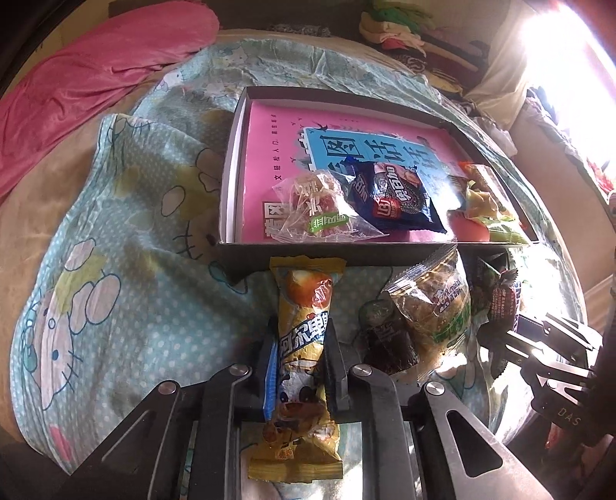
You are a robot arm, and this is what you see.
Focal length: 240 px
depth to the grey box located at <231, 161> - 150 mm.
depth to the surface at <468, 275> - 147 mm.
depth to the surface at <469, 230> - 168 mm.
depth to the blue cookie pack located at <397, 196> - 152 mm.
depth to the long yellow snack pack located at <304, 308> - 103 mm.
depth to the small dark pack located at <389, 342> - 115 mm.
